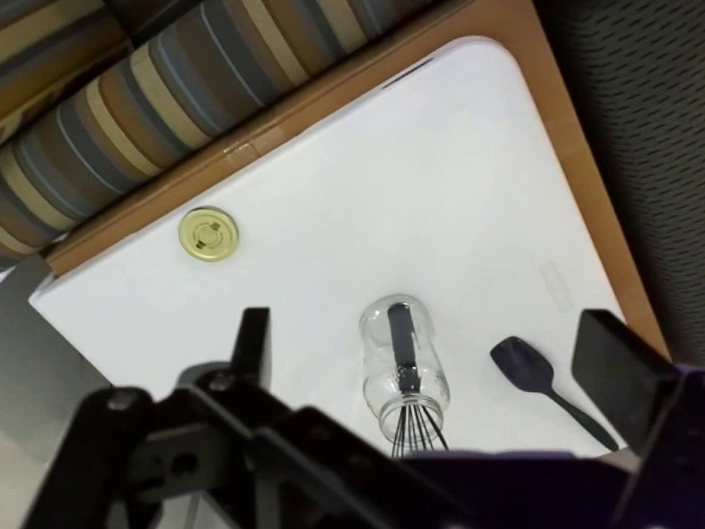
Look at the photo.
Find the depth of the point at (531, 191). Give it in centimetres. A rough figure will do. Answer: 62
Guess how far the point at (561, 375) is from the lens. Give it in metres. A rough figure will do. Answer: 0.74
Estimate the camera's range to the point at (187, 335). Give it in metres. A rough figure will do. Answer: 0.71
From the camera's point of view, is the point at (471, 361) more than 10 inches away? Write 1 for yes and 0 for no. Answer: 1
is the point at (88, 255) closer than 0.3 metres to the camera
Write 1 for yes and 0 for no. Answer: 0
